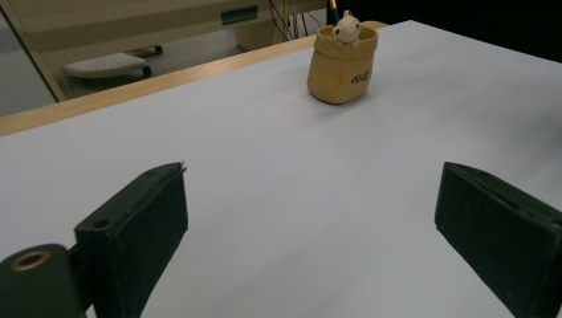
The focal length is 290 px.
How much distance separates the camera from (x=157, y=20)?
1312 millimetres

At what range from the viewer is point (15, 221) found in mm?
231

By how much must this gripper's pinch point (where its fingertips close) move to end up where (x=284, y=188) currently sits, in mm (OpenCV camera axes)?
(-7, 19, 144)

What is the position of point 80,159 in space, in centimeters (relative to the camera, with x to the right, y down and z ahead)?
(-20.3, 0.1, 28.8)

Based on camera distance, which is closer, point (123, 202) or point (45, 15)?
point (123, 202)

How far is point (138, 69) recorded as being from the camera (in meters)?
1.72

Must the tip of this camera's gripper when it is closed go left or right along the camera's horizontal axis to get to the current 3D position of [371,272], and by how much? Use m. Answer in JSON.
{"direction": "right", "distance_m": 0.053}

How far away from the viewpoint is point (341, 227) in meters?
0.23

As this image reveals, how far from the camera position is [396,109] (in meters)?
0.36

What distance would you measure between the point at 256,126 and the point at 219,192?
105mm

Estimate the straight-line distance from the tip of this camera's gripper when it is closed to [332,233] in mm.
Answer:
123

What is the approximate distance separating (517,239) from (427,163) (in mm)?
234

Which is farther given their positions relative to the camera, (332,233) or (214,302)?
(332,233)

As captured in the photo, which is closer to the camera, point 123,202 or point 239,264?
point 123,202

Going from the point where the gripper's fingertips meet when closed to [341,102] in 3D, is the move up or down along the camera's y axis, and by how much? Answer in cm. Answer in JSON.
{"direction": "up", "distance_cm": 7.7}

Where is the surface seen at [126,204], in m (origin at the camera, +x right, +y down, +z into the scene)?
(-0.038, 0.011, 0.070)

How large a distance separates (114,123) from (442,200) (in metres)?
0.35

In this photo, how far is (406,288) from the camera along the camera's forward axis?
18.9 centimetres

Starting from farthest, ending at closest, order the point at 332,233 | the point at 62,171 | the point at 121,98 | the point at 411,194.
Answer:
the point at 121,98, the point at 62,171, the point at 411,194, the point at 332,233

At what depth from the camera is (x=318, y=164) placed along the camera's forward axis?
28.1cm

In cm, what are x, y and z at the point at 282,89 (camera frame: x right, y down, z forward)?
(0.2, -9.5, 39.5)

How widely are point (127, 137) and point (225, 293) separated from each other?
0.21 meters

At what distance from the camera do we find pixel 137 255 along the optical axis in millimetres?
69

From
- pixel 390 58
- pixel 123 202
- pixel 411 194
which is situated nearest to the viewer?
pixel 123 202

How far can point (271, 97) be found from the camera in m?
0.38

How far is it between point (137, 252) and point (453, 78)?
1.555ft

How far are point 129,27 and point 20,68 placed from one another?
433 mm
